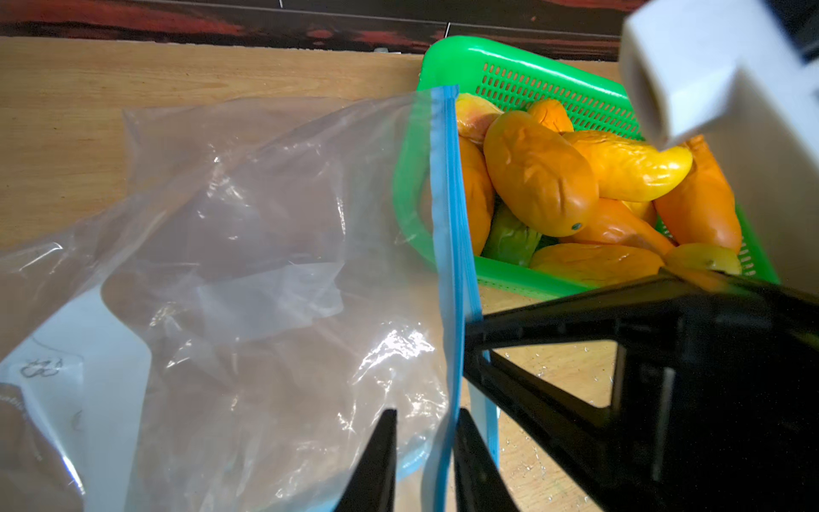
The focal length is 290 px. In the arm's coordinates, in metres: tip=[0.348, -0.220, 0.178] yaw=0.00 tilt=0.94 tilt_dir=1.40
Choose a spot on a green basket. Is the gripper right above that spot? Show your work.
Green basket: pixel (509, 75)
Going straight down, the gripper lands at: (420, 421)
Gap right in the picture: about 0.125 m
Gap up in the picture: about 0.323 m
Picture right, in the arm's axes = (cos(yaw), sin(yaw)) = (cos(0.00), sin(0.00)) = (1.000, 0.000)
Picture up, in the arm's axes = (-sin(yaw), cos(yaw)) = (0.000, 1.000)
Move = gap right * picture right + gap up * picture up = 0.125 * (1.000, 0.000) + 0.323 * (0.000, 1.000) = (0.125, 0.323) m
New position = tip + move = (0.348, -0.220) + (0.125, 0.323) = (0.473, 0.103) m
Distance to move = sqrt(0.125^2 + 0.323^2) = 0.346 m
Lined up (within 0.02 m)? 0.346 >= 0.02, so no
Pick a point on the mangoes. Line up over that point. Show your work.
Mangoes: pixel (538, 177)
Going straight down, the gripper lands at: (420, 421)
Gap right in the picture: about 0.110 m
Gap up in the picture: about 0.159 m
Picture right, in the arm's axes = (cos(yaw), sin(yaw)) = (cos(0.00), sin(0.00)) = (1.000, 0.000)
Picture up, in the arm's axes = (-sin(yaw), cos(yaw)) = (0.000, 1.000)
Move = gap right * picture right + gap up * picture up = 0.110 * (1.000, 0.000) + 0.159 * (0.000, 1.000) = (0.110, 0.159) m
New position = tip + move = (0.348, -0.220) + (0.110, 0.159) = (0.458, -0.061) m
Distance to move = sqrt(0.110^2 + 0.159^2) = 0.193 m
Lined up to begin with (within 0.02 m)? 0.193 >= 0.02, so no
